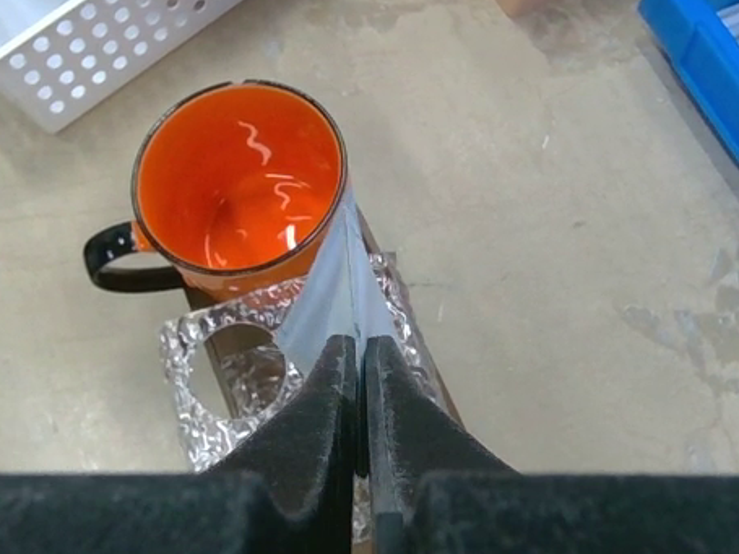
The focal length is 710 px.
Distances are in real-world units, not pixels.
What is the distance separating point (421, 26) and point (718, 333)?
0.249 m

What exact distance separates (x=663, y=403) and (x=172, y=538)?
368mm

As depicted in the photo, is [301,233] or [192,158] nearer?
[192,158]

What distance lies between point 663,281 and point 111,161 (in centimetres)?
32.4

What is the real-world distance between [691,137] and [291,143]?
0.235m

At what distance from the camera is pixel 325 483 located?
0.075 m

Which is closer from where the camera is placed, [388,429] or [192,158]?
[388,429]

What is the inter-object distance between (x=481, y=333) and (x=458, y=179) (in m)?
0.091

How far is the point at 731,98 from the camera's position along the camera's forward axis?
1.187ft

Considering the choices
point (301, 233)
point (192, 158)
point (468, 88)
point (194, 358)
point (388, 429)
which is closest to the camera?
point (388, 429)

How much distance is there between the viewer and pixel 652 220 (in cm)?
39.1

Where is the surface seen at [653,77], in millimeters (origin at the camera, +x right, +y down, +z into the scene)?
(169, -119, 419)

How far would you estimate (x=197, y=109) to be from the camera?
30.4 centimetres

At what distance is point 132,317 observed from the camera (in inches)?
15.33

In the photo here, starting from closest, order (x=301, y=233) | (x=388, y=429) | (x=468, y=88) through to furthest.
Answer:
(x=388, y=429), (x=301, y=233), (x=468, y=88)

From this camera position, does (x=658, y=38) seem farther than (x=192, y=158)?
Yes

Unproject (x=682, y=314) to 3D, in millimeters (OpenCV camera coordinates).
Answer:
(166, 20, 373)

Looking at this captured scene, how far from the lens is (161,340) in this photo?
0.920 feet

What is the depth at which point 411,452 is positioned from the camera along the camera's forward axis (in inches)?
3.31

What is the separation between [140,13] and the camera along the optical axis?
39.3cm

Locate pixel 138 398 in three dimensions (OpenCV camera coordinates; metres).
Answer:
(-0.123, 0.065, 0.375)

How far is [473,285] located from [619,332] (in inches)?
3.17

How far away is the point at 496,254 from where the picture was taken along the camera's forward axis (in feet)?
1.278
